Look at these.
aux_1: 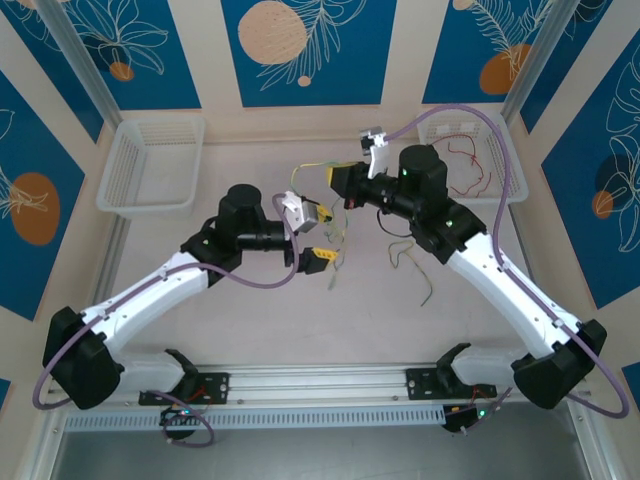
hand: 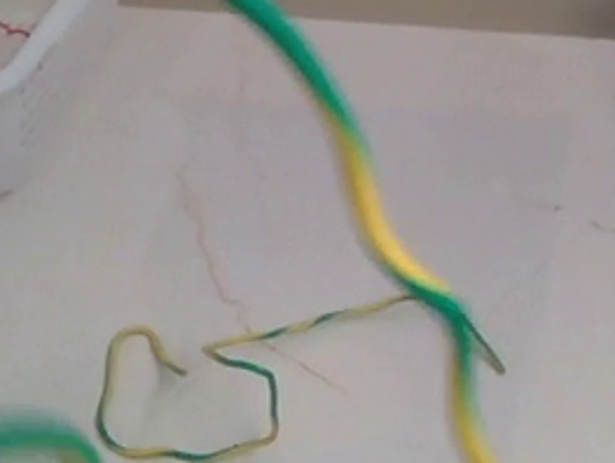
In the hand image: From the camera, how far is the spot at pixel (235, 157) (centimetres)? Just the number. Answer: 56.5
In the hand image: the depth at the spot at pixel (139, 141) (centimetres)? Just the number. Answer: 58.0
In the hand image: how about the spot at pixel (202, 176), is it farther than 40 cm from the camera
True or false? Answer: true
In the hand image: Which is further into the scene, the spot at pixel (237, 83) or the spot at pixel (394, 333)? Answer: spot at pixel (237, 83)
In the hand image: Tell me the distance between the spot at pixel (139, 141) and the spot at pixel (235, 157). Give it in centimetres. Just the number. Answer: 6.4
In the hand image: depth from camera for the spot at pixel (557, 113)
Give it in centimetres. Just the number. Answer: 58.4
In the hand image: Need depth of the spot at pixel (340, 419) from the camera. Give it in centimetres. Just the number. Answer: 43.5
